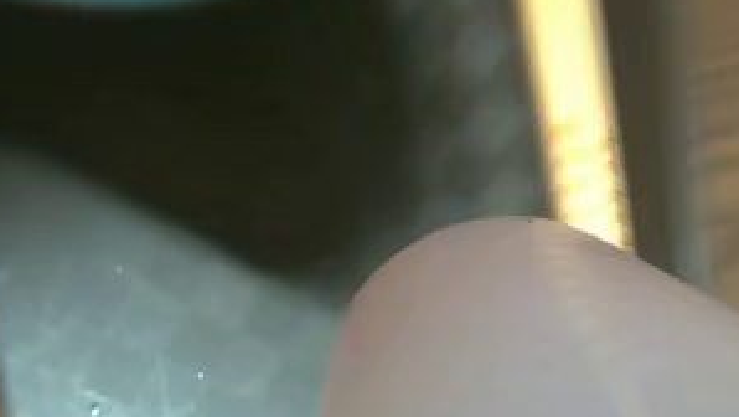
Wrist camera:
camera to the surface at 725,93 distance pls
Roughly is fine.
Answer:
9 in
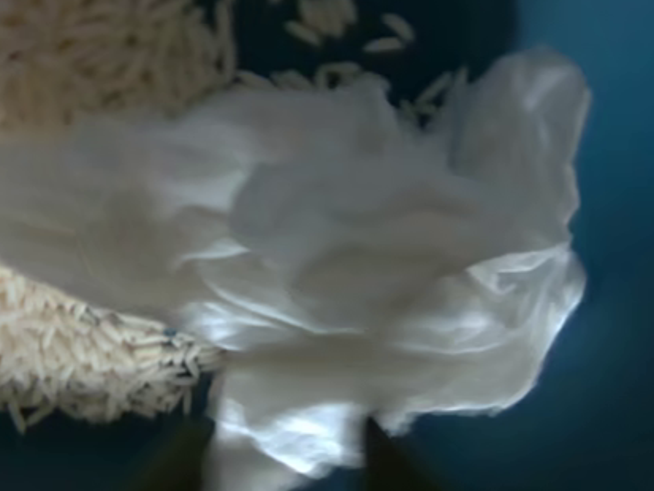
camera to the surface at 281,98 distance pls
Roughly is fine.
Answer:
3 in
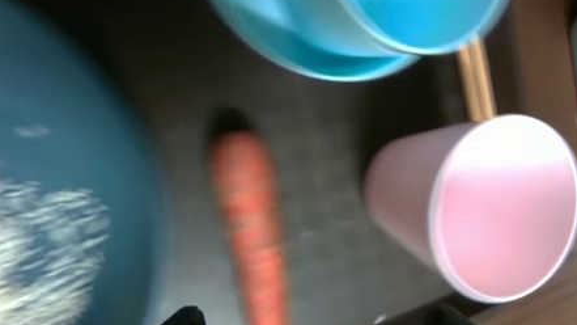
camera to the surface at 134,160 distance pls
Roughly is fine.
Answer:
8 in
